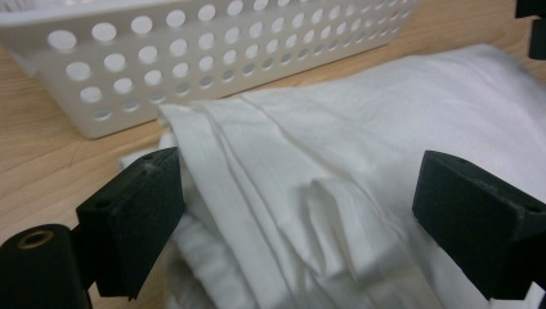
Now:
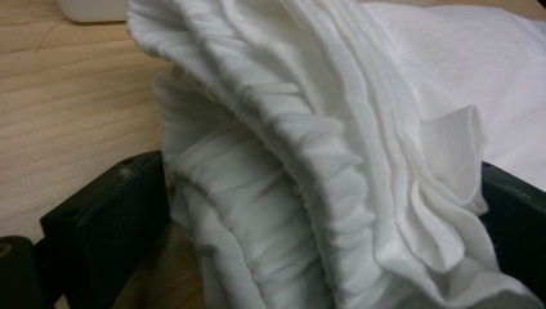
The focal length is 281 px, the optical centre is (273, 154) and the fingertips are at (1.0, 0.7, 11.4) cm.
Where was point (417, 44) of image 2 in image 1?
[351, 107]
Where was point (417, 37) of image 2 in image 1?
[351, 103]
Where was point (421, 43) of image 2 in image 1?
[354, 106]
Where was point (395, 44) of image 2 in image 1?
[333, 108]
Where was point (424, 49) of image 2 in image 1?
[356, 111]
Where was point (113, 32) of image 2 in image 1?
[120, 139]
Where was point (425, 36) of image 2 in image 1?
[357, 102]
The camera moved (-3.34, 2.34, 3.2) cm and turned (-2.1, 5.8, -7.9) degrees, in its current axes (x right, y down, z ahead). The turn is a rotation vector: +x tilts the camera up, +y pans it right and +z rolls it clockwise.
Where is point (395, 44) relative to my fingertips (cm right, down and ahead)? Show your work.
Same point in image 1: (333, 108)
Lens distortion: small
Without the rotation = (333, 108) rotated by (2.1, -5.8, 7.9) degrees = (310, 105)
Parallax in x = 310 - 395 = -85 px
Pixels from centre = 310 - 273 = 37 px
Depth = (focal length · move right - pixels from centre · move ahead) / parallax = (281 · (-3.34) - 37 · 3.2) / (-85) = (-938.54 - 118.4) / (-85) = -1056.94 / (-85) = 12.4 cm
Right of the camera = (x - centre x) · depth / focal length = (395 - 273) · 12.4 / 281 = 5.4 cm
Down from the camera = (y - centre y) · depth / focal length = (44 - 154) · 12.4 / 281 = -4.9 cm
From the fingertips = (right, down, depth) - fingertips = (5.4, -4.9, 12.4) - (1.0, 0.7, 11.4) = (4.4, -5.6, 1.0) cm
Would the fingertips close on that exact spot? no
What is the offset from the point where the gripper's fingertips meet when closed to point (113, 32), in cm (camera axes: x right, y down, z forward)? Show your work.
Same point in image 1: (120, 139)
Lens distortion: small
Without the rotation = (120, 139) rotated by (2.1, -5.8, 7.9) degrees = (85, 103)
Parallax in y = 103 - 32 = 71 px
Pixels from centre = 103 - 154 = -51 px
Depth = (focal length · move down - pixels from centre · move ahead) / parallax = (281 · 2.34 - (-51) · 3.2) / 71 = (657.54 - (-163.2)) / 71 = 820.74 / 71 = 11.6 cm
Right of the camera = (x - centre x) · depth / focal length = (113 - 273) · 11.6 / 281 = -6.6 cm
Down from the camera = (y - centre y) · depth / focal length = (32 - 154) · 11.6 / 281 = -5.0 cm
From the fingertips = (right, down, depth) - fingertips = (-6.6, -5.0, 11.6) - (1.0, 0.7, 11.4) = (-7.6, -5.7, 0.2) cm
Would the fingertips close on that exact spot? no
